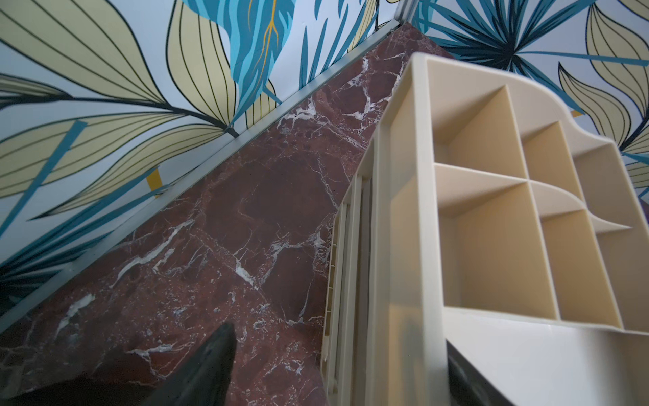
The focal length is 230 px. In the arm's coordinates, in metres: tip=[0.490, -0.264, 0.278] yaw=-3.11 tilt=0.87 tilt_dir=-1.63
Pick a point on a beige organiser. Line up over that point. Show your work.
Beige organiser: pixel (414, 246)
Going straight down, the gripper lands at: (304, 311)
Error right in the image ≈ 0.031 m
Error up in the image ≈ 0.028 m
Image right, in the arm's axes = (cos(yaw), sin(yaw)) = (cos(-3.11), sin(-3.11)) = (-1.000, -0.032)
Image up, in the arm's axes = (-sin(yaw), cos(yaw)) = (0.032, -1.000)
Move = error right × image right + error up × image up = 0.031 × (-1.000, -0.032) + 0.028 × (0.032, -1.000) = (-0.030, -0.029) m
New position = tip + move = (0.490, -0.264) + (-0.030, -0.029) = (0.460, -0.293) m
Distance to move = √((-0.030)² + (-0.029)²) = 0.042 m
Lined up before moving (within 0.02 m)? 0.042 ≥ 0.02, so no
